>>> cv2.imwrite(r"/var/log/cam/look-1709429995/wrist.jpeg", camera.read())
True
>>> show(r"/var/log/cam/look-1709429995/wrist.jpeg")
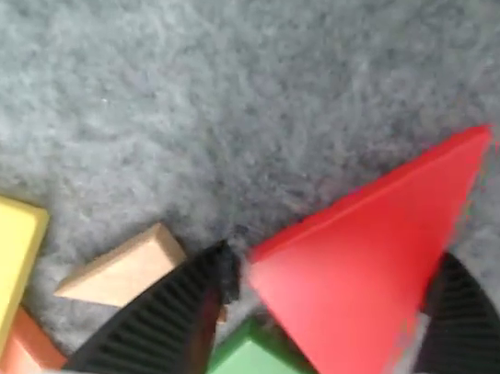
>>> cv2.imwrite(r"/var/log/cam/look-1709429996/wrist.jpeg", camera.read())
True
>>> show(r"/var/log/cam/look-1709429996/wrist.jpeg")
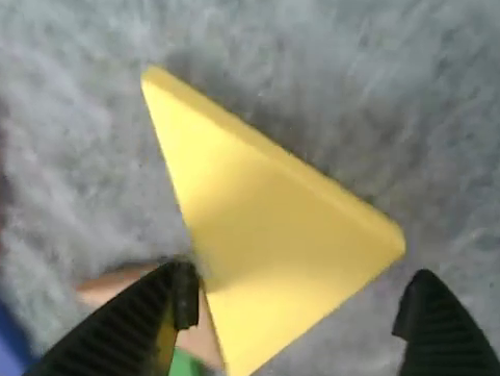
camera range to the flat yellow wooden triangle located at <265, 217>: 107 mm
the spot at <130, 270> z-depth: 128 mm
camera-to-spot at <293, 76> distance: 98 mm
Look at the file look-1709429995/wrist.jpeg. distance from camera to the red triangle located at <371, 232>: 104 mm
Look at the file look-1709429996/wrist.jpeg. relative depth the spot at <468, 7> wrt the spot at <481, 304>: -38 mm
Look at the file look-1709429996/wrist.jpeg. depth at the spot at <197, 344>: 135 mm
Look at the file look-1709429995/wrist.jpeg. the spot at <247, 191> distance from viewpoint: 110 mm
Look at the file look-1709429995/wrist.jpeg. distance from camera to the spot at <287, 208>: 111 mm
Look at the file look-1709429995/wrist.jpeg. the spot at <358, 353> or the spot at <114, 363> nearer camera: the spot at <114, 363>
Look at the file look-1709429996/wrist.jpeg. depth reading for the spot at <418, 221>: 115 mm
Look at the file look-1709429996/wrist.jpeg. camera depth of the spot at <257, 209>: 107 mm
